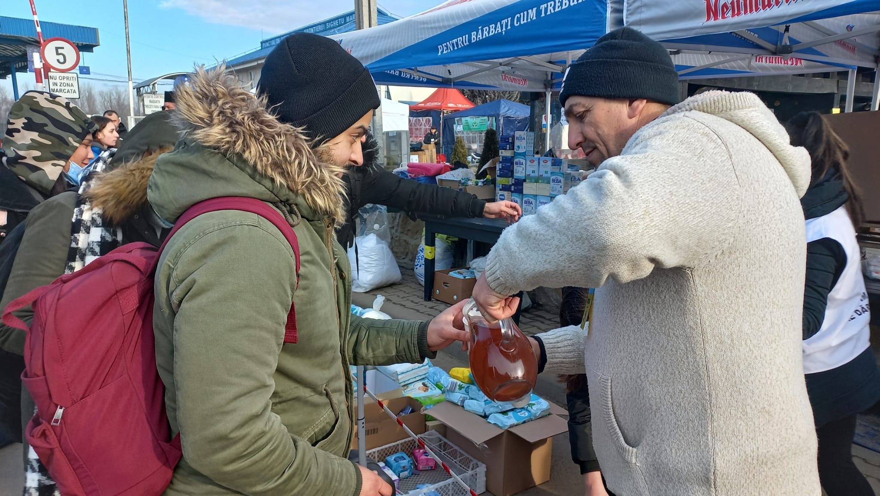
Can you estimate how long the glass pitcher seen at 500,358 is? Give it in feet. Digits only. 0.9
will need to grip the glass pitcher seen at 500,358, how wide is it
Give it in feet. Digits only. 0.5
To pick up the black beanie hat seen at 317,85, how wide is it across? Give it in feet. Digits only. 0.7
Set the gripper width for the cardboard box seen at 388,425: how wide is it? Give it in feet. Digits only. 0.9
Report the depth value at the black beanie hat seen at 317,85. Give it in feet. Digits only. 3.9
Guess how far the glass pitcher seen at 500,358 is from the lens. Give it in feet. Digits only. 4.7
